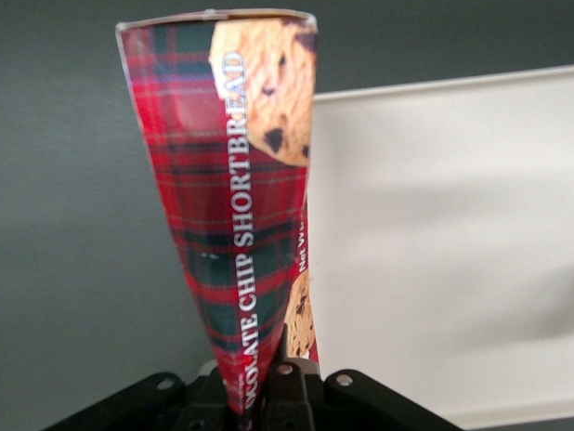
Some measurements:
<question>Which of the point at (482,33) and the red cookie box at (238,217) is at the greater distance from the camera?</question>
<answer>the point at (482,33)</answer>
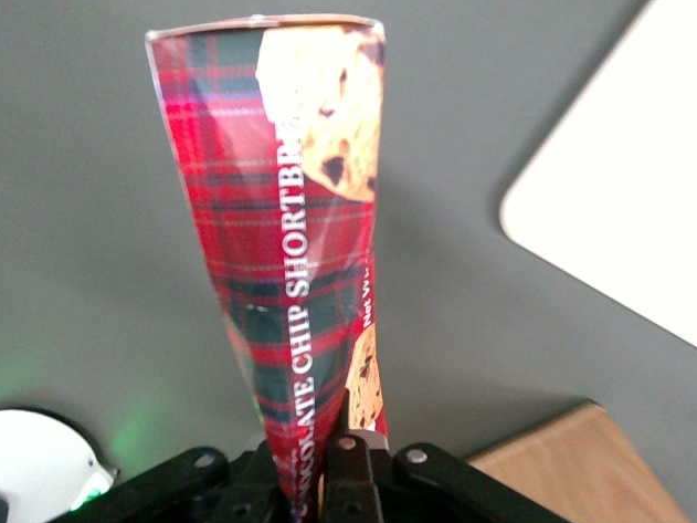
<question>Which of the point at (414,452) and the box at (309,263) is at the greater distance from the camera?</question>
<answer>the point at (414,452)</answer>
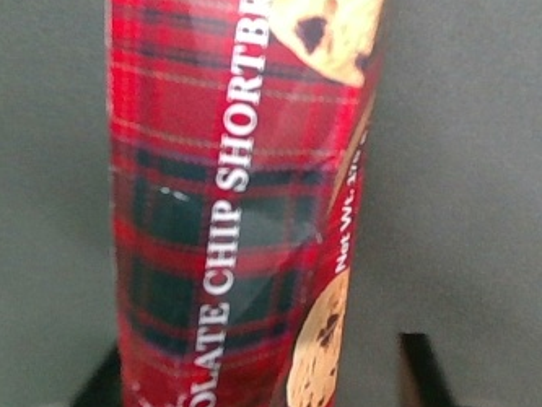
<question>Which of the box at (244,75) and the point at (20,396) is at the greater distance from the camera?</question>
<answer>the point at (20,396)</answer>
